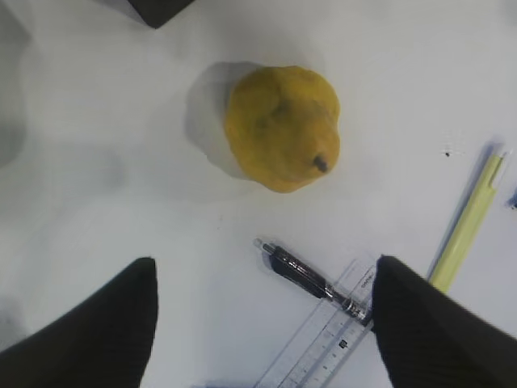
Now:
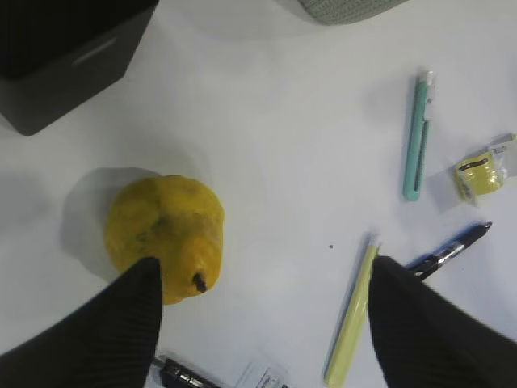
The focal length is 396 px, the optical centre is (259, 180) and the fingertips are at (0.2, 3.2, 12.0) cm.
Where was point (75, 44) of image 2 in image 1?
out of view
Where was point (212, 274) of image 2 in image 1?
[331, 158]
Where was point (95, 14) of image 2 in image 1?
out of view
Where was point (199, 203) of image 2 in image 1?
[317, 91]
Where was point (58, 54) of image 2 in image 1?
out of view
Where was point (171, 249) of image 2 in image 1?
[291, 133]
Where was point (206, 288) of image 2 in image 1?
[327, 169]
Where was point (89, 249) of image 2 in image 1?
[209, 139]
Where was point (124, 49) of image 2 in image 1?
out of view
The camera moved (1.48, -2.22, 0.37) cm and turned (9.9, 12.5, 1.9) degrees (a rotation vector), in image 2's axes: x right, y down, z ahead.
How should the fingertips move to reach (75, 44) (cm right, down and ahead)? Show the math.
In image 1: out of view, so can't triangulate
Depth by eye ≈ 15.0 cm
Right of the camera = (x - centre x) · depth / focal length = (75 - 259) · 15.0 / 396 = -7.0 cm
Down from the camera = (y - centre y) · depth / focal length = (44 - 180) · 15.0 / 396 = -5.2 cm
From the fingertips = (right, down, depth) - fingertips = (-7.0, -5.2, 15.0) - (0.2, 3.2, 12.0) = (-7.2, -8.4, 3.0) cm
Between the fingers? no
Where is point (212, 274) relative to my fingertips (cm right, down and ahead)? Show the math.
In image 1: (331, 158)
Lens distortion: small
Corrected for the turn = (331, 158) rotated by (-9.9, -12.5, -1.9) degrees = (244, 226)
Parallax in y = 226 - 274 = -48 px
Pixels from centre = 226 - 180 = 46 px
Depth = (focal length · move down - pixels from centre · move ahead) / parallax = (396 · (-2.22) - 46 · 0.37) / (-48) = (-879.12 - 17.02) / (-48) = -896.14 / (-48) = 18.7 cm
Right of the camera = (x - centre x) · depth / focal length = (212 - 259) · 18.7 / 396 = -2.2 cm
Down from the camera = (y - centre y) · depth / focal length = (274 - 180) · 18.7 / 396 = 4.4 cm
From the fingertips = (right, down, depth) - fingertips = (-2.2, 4.4, 18.7) - (0.2, 3.2, 12.0) = (-2.4, 1.2, 6.7) cm
Between the fingers? no
